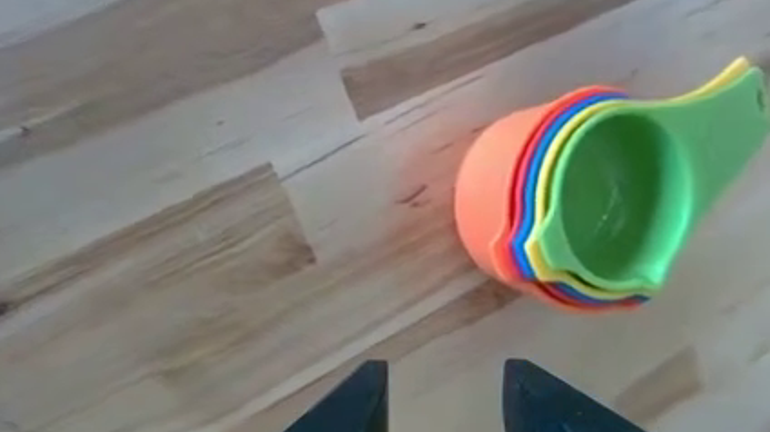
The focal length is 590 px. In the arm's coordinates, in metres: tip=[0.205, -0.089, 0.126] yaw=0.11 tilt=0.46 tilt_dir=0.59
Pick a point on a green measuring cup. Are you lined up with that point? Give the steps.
Green measuring cup: at (652, 160)
Where the gripper would land: (284, 288)
Gap right in the picture ≈ 0.130 m
Gap up in the picture ≈ 0.051 m
Picture right, in the arm's axes = (cos(yaw), sin(yaw)) = (cos(0.11), sin(0.11)) = (0.994, 0.110)
Picture up, in the arm's axes = (-sin(yaw), cos(yaw)) = (-0.110, 0.994)
Move = gap right × picture right + gap up × picture up = 0.130 × (0.994, 0.110) + 0.051 × (-0.110, 0.994) = (0.124, 0.065) m
New position = tip + move = (0.205, -0.089) + (0.124, 0.065) = (0.329, -0.024) m
Distance to move = √(0.124² + 0.065²) = 0.140 m
Lined up (within 0.02 m)? 0.140 ≥ 0.02, so no
